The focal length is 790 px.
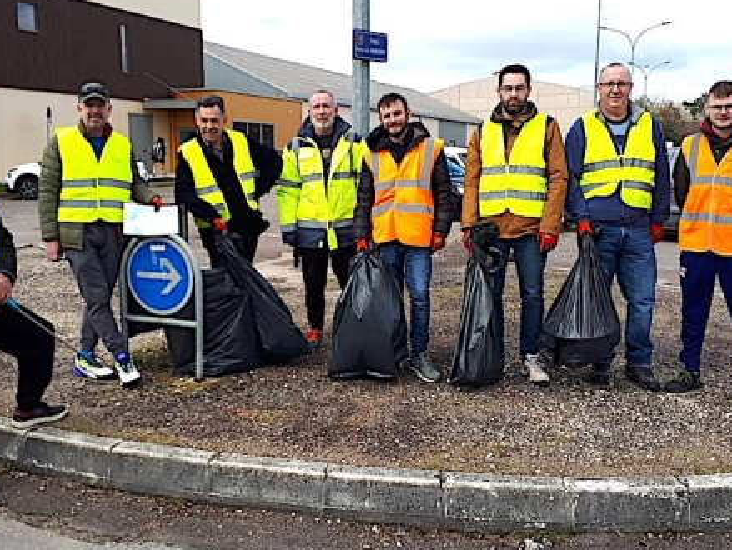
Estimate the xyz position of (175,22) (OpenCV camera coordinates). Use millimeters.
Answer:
(-8450, -11229, 34508)

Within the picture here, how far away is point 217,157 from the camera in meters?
5.37

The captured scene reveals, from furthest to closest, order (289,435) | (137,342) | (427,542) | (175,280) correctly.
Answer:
(137,342)
(175,280)
(289,435)
(427,542)

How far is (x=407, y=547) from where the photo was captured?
3.44 meters

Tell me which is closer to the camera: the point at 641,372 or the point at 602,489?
the point at 602,489

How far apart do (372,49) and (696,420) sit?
460 cm

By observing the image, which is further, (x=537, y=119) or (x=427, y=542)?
(x=537, y=119)

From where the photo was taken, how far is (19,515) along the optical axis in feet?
12.1

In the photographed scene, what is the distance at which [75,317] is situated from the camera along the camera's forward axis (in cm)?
716

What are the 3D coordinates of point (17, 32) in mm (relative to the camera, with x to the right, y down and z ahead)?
(-12067, -8400, 26757)

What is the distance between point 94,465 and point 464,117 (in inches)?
2469

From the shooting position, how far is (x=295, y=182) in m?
5.59

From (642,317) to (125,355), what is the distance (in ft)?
10.9

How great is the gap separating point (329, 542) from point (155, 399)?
1.80 meters

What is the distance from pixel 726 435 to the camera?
4.29m

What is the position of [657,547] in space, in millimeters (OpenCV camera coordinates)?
(1260, 1177, 3454)

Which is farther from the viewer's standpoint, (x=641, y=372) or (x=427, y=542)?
(x=641, y=372)

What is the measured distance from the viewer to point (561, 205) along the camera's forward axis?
482cm

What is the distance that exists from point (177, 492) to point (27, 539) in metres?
0.70

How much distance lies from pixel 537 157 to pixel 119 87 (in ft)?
98.2

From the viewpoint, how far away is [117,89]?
31545 millimetres

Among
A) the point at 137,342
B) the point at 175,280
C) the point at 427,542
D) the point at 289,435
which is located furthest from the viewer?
the point at 137,342

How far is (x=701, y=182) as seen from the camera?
4704 millimetres
